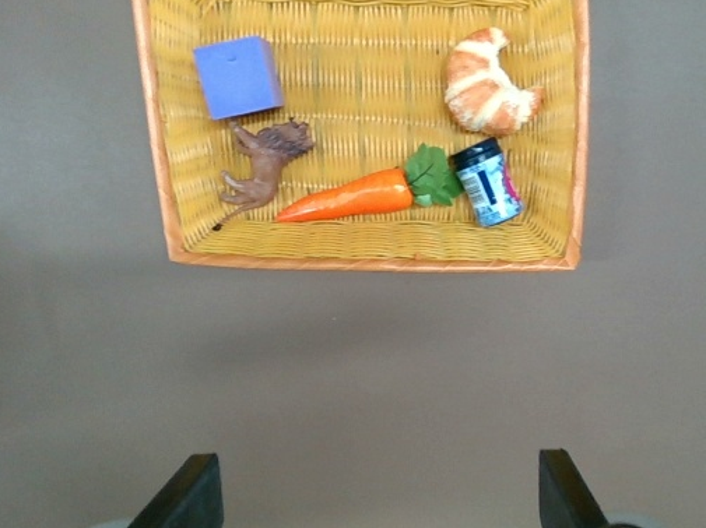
- How wide is the small jar, for grasping purposes?
- Approx. 41 millimetres.
- How wide is the purple block where the fingers would close on it?
- Approx. 67 millimetres.
- Camera distance of the carrot at <382, 190>?
- Approx. 530 millimetres.
- How long would the small jar be if I held it up to a ruler?
- Approx. 77 millimetres.
